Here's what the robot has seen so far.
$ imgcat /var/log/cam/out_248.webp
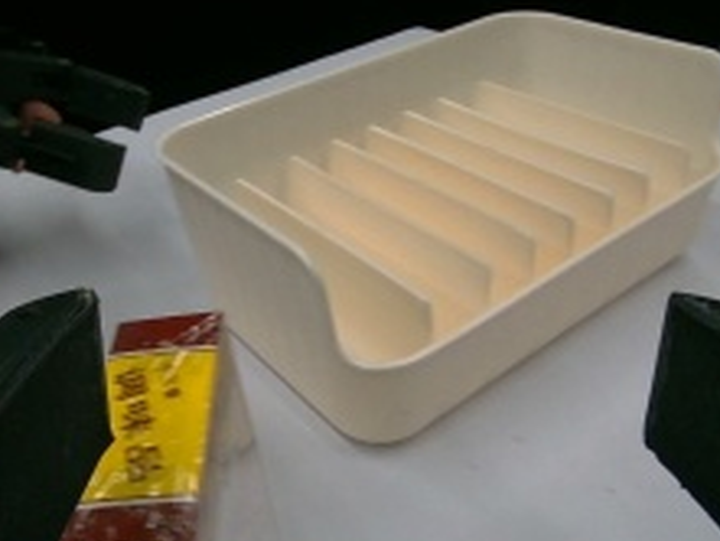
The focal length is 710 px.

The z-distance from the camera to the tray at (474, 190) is 31.3 cm.
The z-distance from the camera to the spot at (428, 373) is 24.6 cm.
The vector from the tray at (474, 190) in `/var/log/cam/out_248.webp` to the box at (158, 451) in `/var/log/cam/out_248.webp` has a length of 22.3 cm.
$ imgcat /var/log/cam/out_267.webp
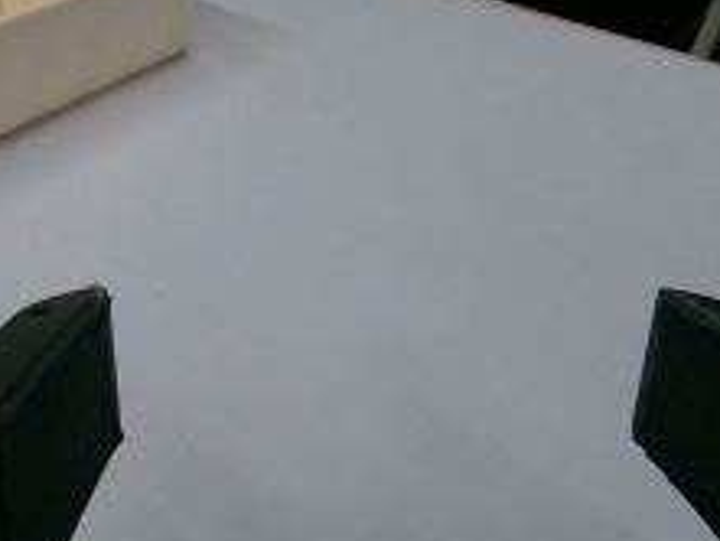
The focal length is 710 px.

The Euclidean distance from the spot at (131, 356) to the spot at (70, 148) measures 12.3 cm.
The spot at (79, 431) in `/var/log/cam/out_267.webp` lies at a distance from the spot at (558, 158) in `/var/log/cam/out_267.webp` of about 26.6 cm.
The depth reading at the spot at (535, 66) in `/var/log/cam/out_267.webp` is 37.6 cm.
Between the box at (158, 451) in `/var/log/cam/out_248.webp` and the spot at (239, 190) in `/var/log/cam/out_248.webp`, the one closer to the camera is the box at (158, 451) in `/var/log/cam/out_248.webp`.
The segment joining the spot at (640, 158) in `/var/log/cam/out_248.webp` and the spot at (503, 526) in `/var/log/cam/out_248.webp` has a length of 18.6 cm.
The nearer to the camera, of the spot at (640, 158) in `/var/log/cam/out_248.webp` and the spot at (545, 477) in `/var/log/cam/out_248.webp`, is the spot at (545, 477) in `/var/log/cam/out_248.webp`.
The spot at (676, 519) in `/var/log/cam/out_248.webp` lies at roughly 24.1 cm from the camera.
